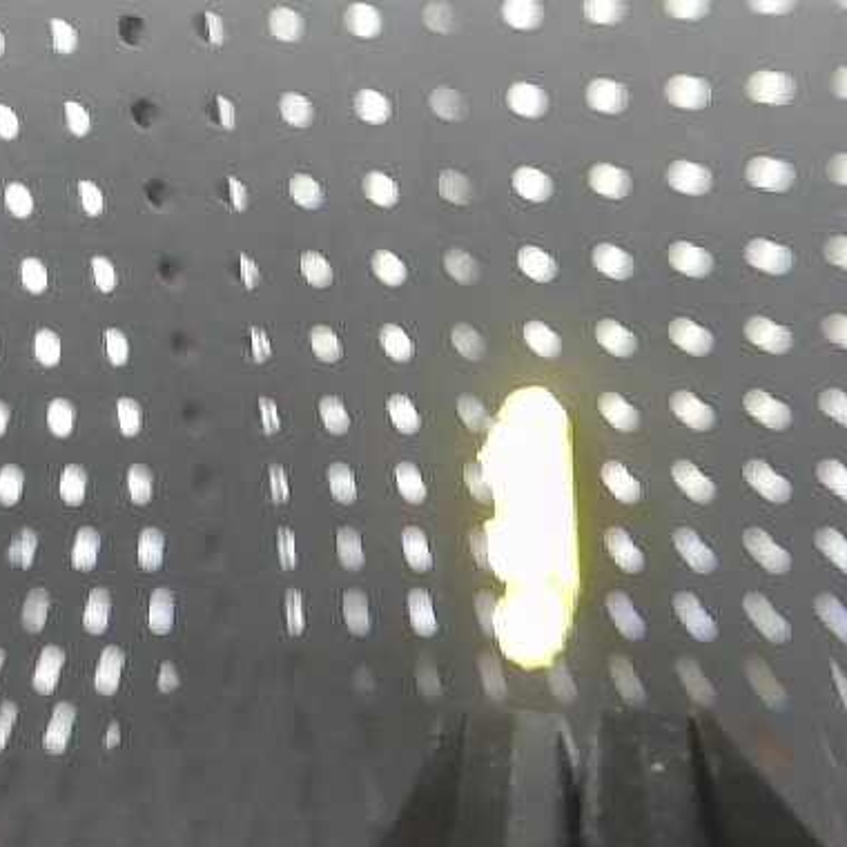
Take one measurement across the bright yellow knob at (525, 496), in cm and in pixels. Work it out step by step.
True size ≈ 5.9 cm
Endpoints: (520, 389), (535, 669)
Size in pixels = sqrt((535 - 520)^2 + (669 - 389)^2) = 280 px
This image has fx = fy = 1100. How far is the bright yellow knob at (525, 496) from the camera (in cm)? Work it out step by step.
Distance from the camera = focal length * true size / size in pixels = 1100 * 5.9 / 280 = 23.2 cm
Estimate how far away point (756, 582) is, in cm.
24.1
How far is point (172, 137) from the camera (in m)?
0.230
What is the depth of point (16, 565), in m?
0.263
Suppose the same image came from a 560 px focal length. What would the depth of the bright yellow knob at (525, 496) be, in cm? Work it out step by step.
Distance from the camera = focal length * true size / size in pixels = 560 * 5.9 / 280 = 11.8 cm
